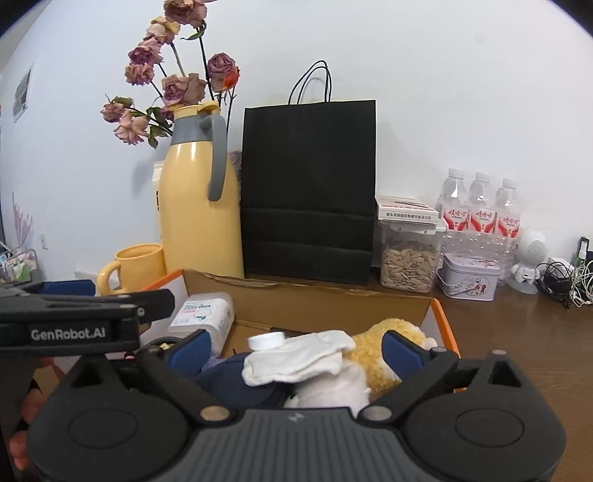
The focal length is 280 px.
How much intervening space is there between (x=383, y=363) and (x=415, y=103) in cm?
51.5

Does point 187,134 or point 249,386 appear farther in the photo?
point 187,134

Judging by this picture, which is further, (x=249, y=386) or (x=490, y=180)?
(x=490, y=180)

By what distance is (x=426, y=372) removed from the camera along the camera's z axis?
0.073 metres

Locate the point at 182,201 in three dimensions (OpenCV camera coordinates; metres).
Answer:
(-0.173, -0.099, 0.381)

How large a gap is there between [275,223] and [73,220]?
982 mm

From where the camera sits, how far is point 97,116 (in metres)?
0.679

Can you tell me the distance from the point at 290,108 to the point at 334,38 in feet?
0.763

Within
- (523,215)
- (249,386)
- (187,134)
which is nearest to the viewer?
(249,386)

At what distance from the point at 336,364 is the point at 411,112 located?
0.530 meters

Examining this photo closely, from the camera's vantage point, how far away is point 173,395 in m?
0.061

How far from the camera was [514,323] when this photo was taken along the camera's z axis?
33.8cm

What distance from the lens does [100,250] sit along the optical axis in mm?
860

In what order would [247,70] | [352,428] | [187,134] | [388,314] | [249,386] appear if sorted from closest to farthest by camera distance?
1. [352,428]
2. [249,386]
3. [388,314]
4. [187,134]
5. [247,70]

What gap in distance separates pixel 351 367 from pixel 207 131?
38.4cm

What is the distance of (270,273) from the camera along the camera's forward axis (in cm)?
54.3

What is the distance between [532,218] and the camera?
448 millimetres

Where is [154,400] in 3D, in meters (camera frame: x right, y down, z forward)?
(-0.035, 0.033, 0.055)

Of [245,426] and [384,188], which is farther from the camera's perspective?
[384,188]

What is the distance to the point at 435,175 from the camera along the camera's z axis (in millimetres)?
496

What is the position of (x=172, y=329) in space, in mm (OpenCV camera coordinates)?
(-136, 68, 273)

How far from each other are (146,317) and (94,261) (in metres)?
1.057

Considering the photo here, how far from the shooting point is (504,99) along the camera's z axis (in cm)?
38.2
